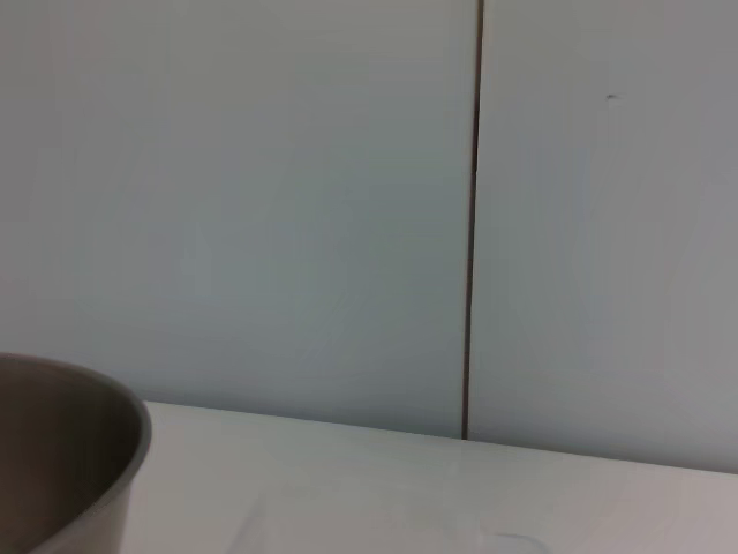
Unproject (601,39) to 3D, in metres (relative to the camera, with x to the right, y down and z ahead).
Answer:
(0.123, -0.131, 0.387)

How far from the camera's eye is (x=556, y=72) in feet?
1.302

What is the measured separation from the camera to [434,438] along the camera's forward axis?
1.501 feet

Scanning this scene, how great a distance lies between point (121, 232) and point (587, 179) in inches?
12.32

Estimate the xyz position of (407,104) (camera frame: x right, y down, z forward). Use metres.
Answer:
(0.019, -0.105, 0.422)

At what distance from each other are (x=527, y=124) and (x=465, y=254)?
3.41 inches

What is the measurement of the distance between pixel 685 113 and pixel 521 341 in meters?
0.161

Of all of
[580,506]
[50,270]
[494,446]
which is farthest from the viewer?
[50,270]

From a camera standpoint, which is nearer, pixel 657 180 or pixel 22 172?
pixel 657 180

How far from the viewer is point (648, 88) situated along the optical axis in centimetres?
38.8

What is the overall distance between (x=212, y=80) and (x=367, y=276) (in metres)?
0.160

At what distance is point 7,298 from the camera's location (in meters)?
0.526

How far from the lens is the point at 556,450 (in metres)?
0.456

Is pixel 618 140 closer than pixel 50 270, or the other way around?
pixel 618 140

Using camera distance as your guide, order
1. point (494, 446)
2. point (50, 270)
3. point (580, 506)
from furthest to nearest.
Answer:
point (50, 270) → point (494, 446) → point (580, 506)

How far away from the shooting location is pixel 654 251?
1.344ft

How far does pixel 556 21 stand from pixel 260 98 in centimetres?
18.4

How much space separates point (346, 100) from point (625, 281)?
201 mm

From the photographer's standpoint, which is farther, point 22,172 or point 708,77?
point 22,172

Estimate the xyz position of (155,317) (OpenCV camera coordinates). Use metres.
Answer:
(-0.159, 0.028, 0.503)

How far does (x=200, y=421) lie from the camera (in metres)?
0.475

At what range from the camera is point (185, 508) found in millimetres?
356

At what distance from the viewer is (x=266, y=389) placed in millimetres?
497
